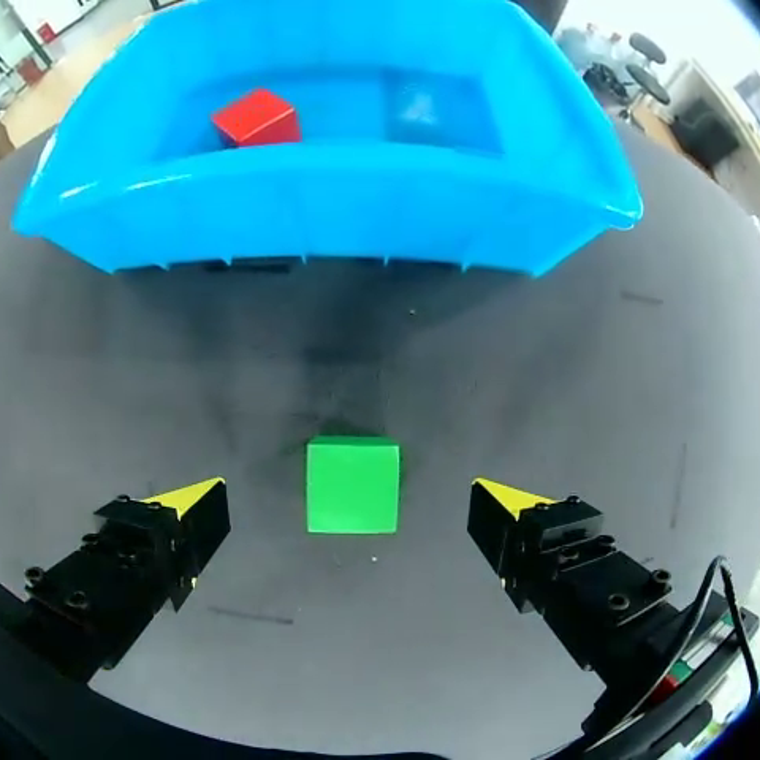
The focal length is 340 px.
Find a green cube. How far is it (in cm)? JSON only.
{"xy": [352, 471], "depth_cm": 10.2}
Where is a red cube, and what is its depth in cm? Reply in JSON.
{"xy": [257, 119], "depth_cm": 11.1}
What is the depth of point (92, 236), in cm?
9.1
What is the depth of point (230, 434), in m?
0.129
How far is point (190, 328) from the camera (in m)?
0.134
